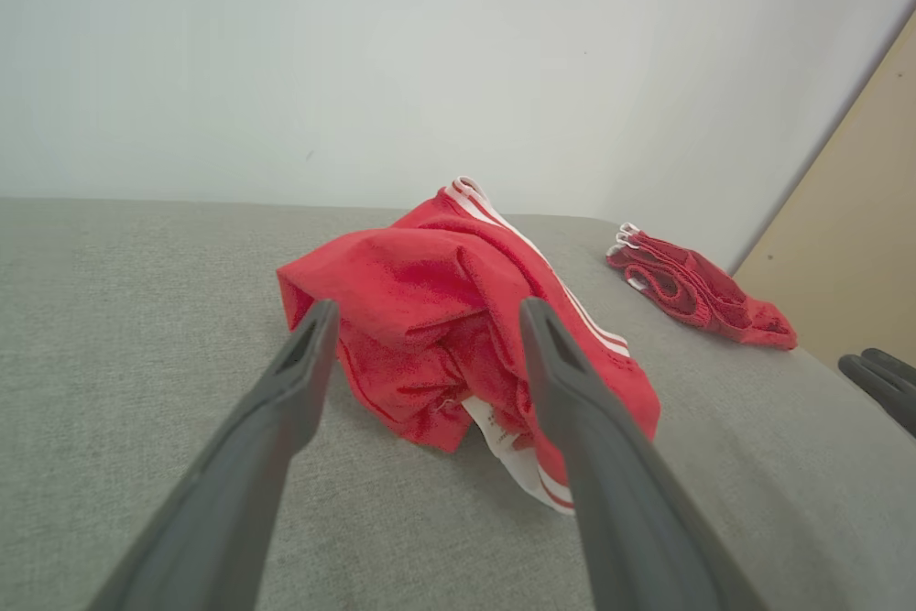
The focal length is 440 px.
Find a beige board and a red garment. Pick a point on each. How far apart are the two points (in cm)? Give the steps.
Beige board: pixel (877, 261), depth: about 103.7 cm
Red garment: pixel (669, 273), depth: about 43.3 cm
Offset in the image plane: about 87.2 cm
Depth offset = 103.7 - 43.3 = 60.4 cm
Distance = sqrt(offset in the image plane^2 + depth offset^2) = sqrt(87.2^2 + 60.4^2) = 106.1 cm
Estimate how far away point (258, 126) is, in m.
0.519
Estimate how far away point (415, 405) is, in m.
0.206
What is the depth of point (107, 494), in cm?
16.6
